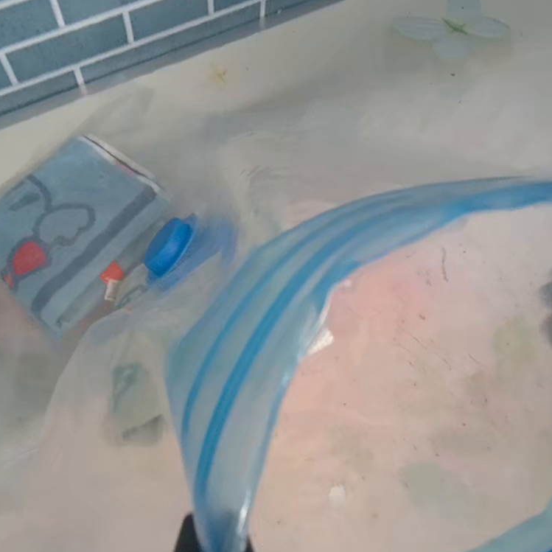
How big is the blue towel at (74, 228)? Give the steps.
Actual size ≈ 14.4 cm
Opposite edges: (9, 287), (141, 169)
Size in the image = √((141 − 9)² + (287 − 169)²) = 177 px
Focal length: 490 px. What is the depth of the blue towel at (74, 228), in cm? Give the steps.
Depth = focal length × actual size / size in the image = 490 × 14.4 / 177 = 39.9 cm
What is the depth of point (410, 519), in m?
0.311
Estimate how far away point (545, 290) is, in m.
0.375
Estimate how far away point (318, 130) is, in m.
0.460
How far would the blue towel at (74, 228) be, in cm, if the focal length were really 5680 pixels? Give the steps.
Depth = focal length × actual size / size in the image = 5680 × 14.4 / 177 = 462.1 cm
